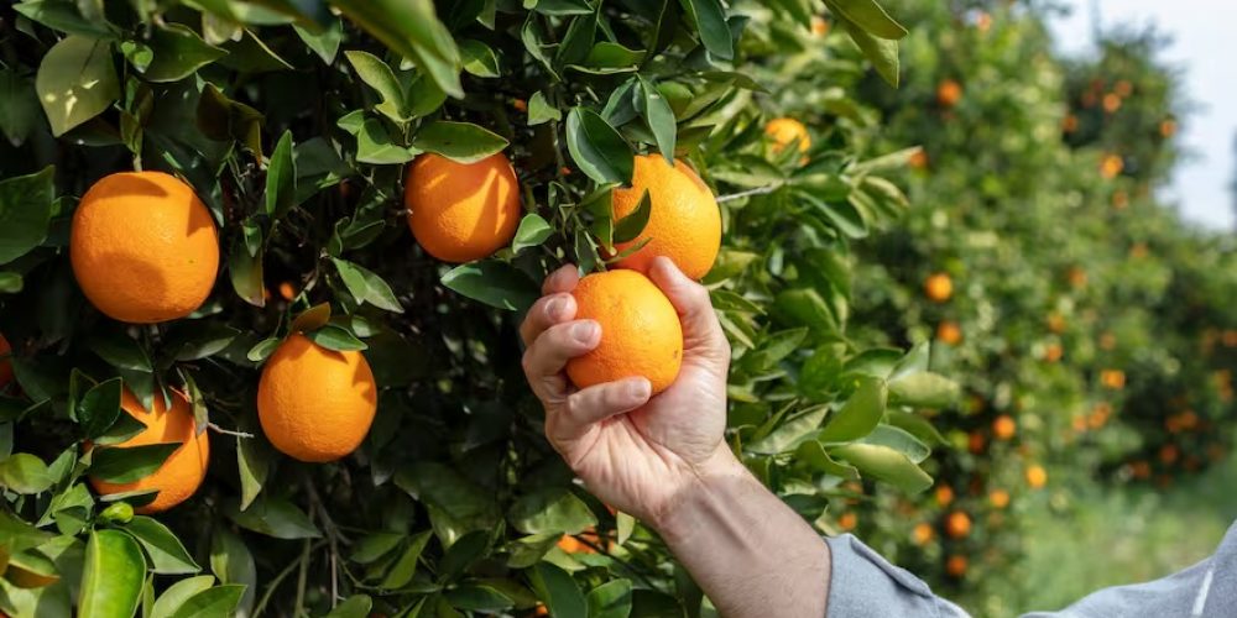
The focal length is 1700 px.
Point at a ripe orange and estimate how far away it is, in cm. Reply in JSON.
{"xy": [144, 247], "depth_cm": 89.0}
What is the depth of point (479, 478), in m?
1.077
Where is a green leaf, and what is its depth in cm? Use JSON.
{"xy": [885, 466], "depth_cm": 110.0}
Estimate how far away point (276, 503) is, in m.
1.012
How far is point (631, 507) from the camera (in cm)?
104.5
